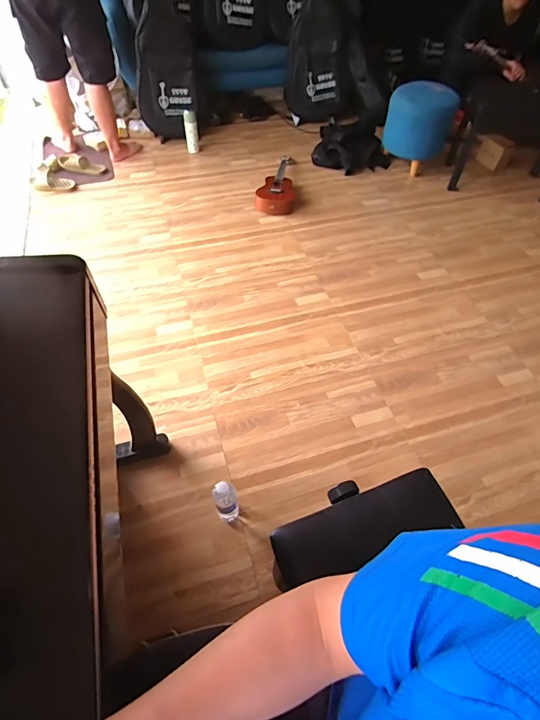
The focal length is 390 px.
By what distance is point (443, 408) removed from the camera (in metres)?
1.399

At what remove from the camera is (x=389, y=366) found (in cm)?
148.2

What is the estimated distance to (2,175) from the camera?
2187 mm

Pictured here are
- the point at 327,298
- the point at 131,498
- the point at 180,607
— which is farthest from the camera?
the point at 327,298

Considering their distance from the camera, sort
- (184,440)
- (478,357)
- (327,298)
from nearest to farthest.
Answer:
(184,440)
(478,357)
(327,298)

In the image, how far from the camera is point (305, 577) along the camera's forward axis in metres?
0.693

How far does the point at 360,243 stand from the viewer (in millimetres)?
1908

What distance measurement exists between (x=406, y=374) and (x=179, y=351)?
0.866 meters

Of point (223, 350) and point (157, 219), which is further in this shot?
point (157, 219)

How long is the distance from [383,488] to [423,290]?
47.60 inches

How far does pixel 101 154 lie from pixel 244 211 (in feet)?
3.537

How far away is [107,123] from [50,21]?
0.462 metres

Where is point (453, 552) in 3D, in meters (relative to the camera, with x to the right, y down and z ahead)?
(0.120, 0.125, 0.256)

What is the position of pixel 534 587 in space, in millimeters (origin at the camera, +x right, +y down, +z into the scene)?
(136, 117, 202)

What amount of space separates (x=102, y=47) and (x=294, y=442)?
2169mm

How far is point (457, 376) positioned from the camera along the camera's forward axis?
57.77 inches

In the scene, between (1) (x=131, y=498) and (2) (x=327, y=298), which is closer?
(1) (x=131, y=498)

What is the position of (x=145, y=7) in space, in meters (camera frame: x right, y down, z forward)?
(-0.687, -1.935, 2.157)

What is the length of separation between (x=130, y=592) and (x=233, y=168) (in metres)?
2.143

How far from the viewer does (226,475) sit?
1251mm

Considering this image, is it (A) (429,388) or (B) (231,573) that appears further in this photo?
(A) (429,388)

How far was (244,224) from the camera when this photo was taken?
1.975 m

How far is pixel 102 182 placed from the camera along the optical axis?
2220 mm
